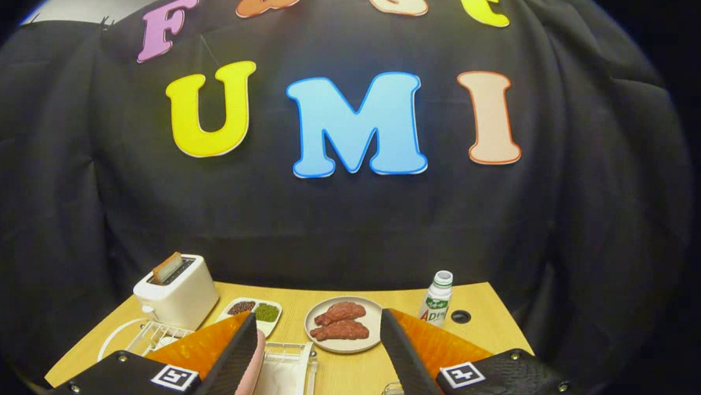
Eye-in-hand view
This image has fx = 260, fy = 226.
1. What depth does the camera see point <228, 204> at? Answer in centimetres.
Somewhere near 70.0 cm.
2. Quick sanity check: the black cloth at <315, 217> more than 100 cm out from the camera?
no
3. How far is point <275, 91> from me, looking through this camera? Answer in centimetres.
62.8 cm from the camera.
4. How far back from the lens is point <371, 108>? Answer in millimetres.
Roughly 627 mm.
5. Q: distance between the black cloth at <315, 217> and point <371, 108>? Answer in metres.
Roughly 0.368 m.
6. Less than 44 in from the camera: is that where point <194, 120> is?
yes
